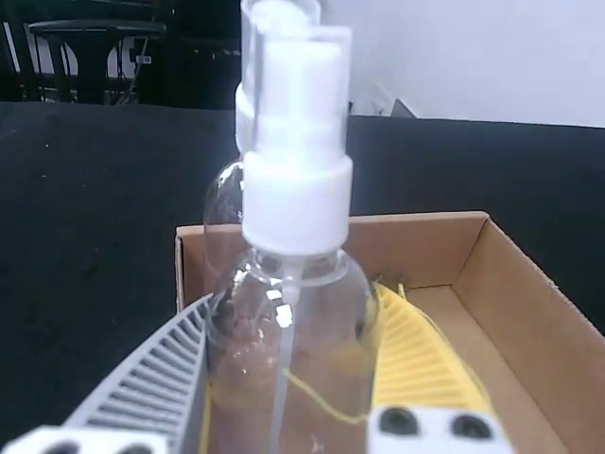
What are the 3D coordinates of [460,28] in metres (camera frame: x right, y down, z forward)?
(0.405, -0.461, 1.035)

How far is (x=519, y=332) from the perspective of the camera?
0.678 feet

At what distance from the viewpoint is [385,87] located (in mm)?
1377

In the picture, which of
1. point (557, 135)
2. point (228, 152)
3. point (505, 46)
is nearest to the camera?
point (228, 152)

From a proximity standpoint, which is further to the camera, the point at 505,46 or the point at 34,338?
the point at 505,46

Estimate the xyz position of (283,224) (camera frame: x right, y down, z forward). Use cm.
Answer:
(-0.2, 0.1, 8.5)

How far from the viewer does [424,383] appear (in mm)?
92

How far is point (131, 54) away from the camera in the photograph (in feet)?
5.398

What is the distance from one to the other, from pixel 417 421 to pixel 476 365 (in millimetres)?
160

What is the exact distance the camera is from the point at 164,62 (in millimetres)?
1558

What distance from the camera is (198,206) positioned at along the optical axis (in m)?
0.284

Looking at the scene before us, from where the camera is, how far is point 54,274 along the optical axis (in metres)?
0.223

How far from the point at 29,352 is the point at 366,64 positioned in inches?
57.83

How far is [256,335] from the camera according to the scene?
9.3 centimetres

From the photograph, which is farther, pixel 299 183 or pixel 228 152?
pixel 228 152

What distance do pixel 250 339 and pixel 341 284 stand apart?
2.3cm

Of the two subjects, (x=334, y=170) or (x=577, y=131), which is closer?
(x=334, y=170)

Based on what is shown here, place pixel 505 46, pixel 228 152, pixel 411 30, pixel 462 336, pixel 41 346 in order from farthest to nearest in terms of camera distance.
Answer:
pixel 411 30, pixel 505 46, pixel 228 152, pixel 462 336, pixel 41 346

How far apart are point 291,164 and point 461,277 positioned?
184mm

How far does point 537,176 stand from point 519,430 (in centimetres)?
26.1

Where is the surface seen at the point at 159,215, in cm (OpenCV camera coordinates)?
(-8.3, -0.4, 27.2)

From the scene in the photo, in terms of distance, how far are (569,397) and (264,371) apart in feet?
0.529

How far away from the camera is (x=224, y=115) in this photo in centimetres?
38.8
